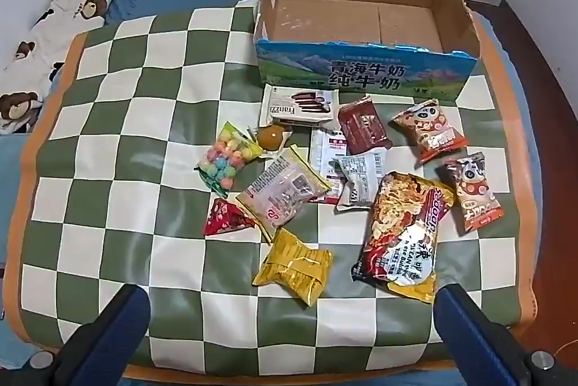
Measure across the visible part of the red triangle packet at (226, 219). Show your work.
True span: about 4.0 cm
Endpoints: (223, 198), (229, 232)
Apparent span = sqrt((229 - 223)^2 + (232 - 198)^2) = 35 px
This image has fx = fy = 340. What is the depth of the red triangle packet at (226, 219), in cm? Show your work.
Depth = focal length * true span / apparent span = 340 * 4.0 / 35 = 38.9 cm
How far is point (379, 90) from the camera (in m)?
0.43
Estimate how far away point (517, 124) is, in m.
0.41
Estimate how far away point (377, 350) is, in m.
0.34
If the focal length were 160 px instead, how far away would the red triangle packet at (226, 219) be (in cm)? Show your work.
Depth = focal length * true span / apparent span = 160 * 4.0 / 35 = 18.3 cm
